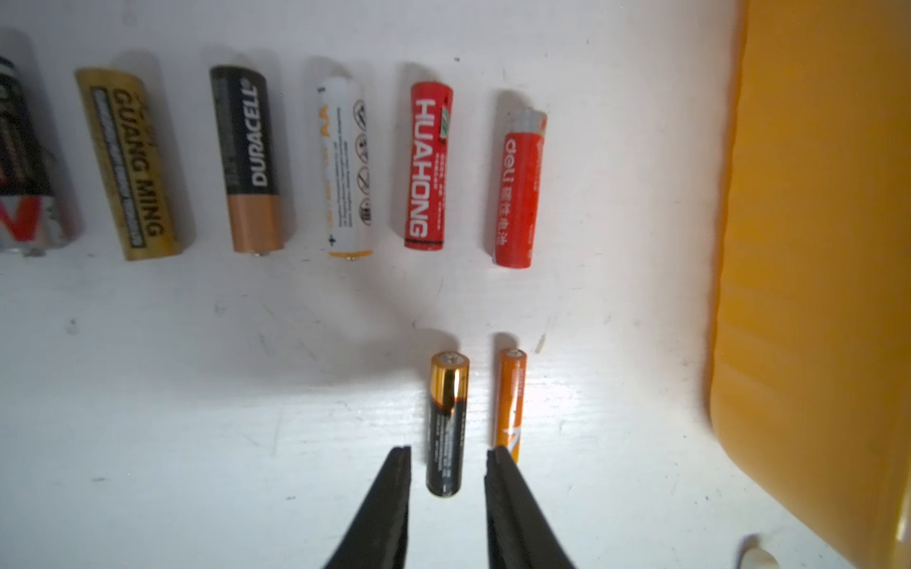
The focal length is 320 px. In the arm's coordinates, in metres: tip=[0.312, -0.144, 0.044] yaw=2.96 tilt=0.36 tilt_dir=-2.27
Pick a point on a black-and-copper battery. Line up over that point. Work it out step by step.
Black-and-copper battery: pixel (447, 423)
Spot straight below the gripper: (442, 424)
Offset right in the image ≈ 0.001 m
Offset up in the image ≈ 0.000 m
Image right, in the arm's axes = (cos(yaw), sin(yaw)) = (cos(2.96), sin(2.96)) = (-0.984, 0.181)
Image up, in the arm's axes = (-sin(yaw), cos(yaw)) = (-0.181, -0.984)
Move = offset right * image right + offset up * image up = 0.001 * (-0.984, 0.181) + 0.000 * (-0.181, -0.984) = (-0.001, 0.000) m
Goal = tip + move = (0.312, -0.144) + (-0.001, 0.000) = (0.311, -0.144) m
Distance to move = sqrt((-0.001)^2 + 0.000^2) = 0.001 m
Lined up already (within 0.02 m)? 0.001 < 0.02, so yes
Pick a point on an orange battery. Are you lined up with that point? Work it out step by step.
Orange battery: pixel (511, 399)
Spot straight below the gripper: (442, 424)
Offset right in the image ≈ 0.027 m
Offset up in the image ≈ 0.005 m
Image right, in the arm's axes = (cos(yaw), sin(yaw)) = (cos(2.96), sin(2.96)) = (-0.984, 0.181)
Image up, in the arm's axes = (-sin(yaw), cos(yaw)) = (-0.181, -0.984)
Move = offset right * image right + offset up * image up = 0.027 * (-0.984, 0.181) + 0.005 * (-0.181, -0.984) = (-0.027, 0.000) m
Goal = tip + move = (0.312, -0.144) + (-0.027, 0.000) = (0.285, -0.144) m
Distance to move = sqrt((-0.027)^2 + 0.000^2) = 0.027 m
Lined up (within 0.02 m)? 0.027 >= 0.02, so no
